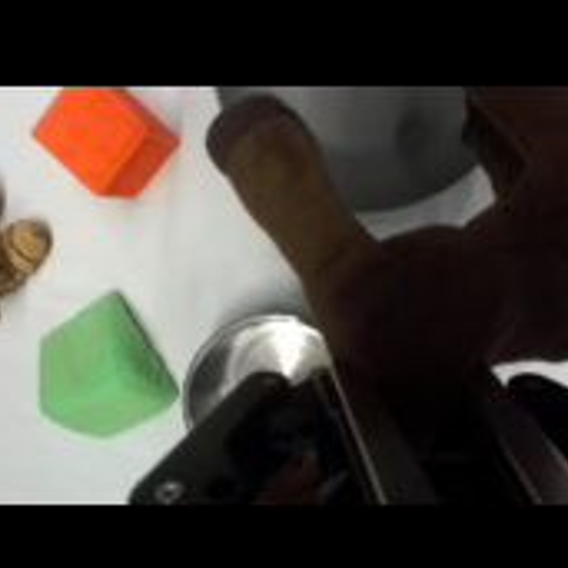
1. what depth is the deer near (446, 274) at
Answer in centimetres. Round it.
11 cm.
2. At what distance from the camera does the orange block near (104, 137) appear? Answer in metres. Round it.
0.26 m.
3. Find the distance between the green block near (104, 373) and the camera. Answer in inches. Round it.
11 in.
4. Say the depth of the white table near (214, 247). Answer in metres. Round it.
0.31 m.
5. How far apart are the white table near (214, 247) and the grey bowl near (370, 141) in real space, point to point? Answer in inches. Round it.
5 in.
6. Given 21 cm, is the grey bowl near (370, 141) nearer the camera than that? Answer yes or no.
No.
